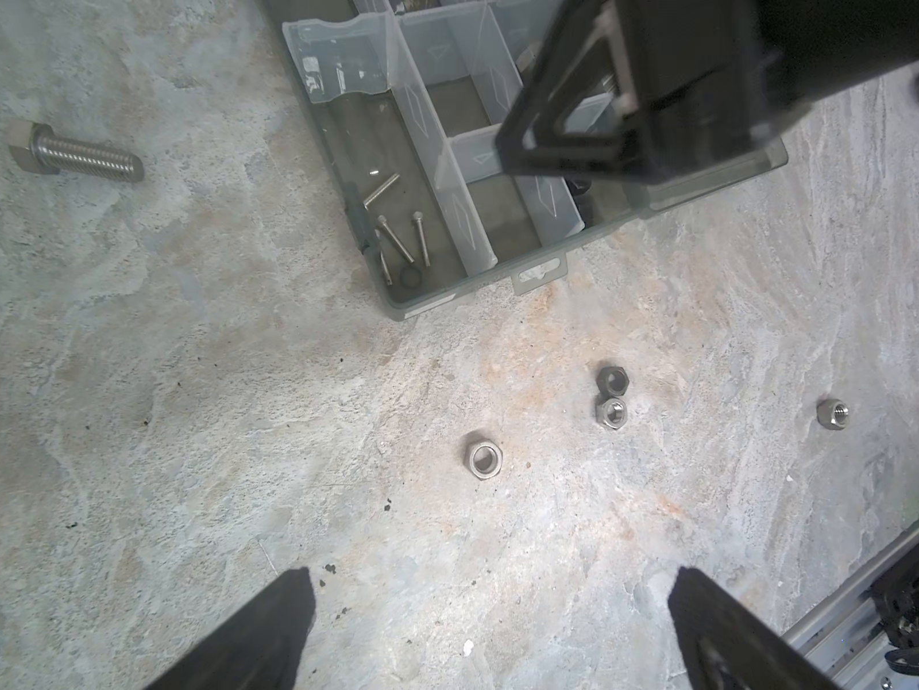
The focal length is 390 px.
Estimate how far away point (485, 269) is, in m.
0.24
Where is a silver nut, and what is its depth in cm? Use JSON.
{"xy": [612, 408], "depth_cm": 29.9}
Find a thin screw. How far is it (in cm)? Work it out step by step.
Position in the image: (417, 217)
Endpoints: (416, 211), (425, 266)
Apparent size = √((425 - 416)² + (266 - 211)²) = 56 px
Real size ≈ 3.7 cm
Depth = focal length × real size / apparent size = 390 × 3.7 / 56 = 25.8 cm
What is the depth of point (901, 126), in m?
0.45
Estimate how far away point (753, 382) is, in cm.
34.7
